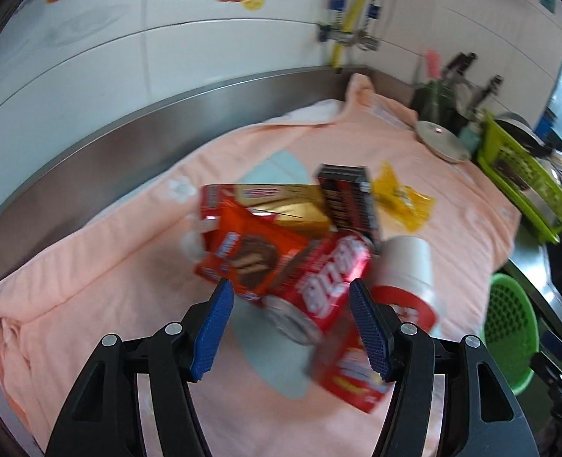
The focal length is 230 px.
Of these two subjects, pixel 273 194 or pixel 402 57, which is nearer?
pixel 273 194

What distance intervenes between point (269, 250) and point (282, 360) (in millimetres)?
107

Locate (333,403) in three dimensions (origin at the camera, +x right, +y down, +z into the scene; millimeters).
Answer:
(47, 166, 172)

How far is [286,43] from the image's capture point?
0.338 m

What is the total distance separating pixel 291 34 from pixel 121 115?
1.085ft

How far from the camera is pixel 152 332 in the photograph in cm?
19.3

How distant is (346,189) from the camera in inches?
7.43

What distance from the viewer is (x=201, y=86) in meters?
0.289

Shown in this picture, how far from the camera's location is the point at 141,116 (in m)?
0.229

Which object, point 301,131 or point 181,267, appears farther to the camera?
point 301,131

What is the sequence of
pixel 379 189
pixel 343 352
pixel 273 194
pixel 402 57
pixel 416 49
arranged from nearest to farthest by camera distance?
pixel 343 352 → pixel 273 194 → pixel 379 189 → pixel 416 49 → pixel 402 57

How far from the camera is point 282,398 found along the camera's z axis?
6.81 inches

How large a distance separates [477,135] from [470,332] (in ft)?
1.898

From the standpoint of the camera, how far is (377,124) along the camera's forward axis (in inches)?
20.42

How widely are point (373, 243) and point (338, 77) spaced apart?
18.62 inches

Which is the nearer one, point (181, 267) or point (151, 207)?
point (181, 267)

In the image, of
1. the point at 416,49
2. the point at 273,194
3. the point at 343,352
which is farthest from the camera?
the point at 416,49

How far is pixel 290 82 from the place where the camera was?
38.7 centimetres

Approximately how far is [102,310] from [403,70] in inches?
33.52

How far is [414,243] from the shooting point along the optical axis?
200mm

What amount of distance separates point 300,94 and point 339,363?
0.474 m

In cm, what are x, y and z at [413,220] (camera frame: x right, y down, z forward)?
(19.5, -1.1, 30.6)

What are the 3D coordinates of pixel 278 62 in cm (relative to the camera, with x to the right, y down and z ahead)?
(-0.8, -31.2, 36.0)
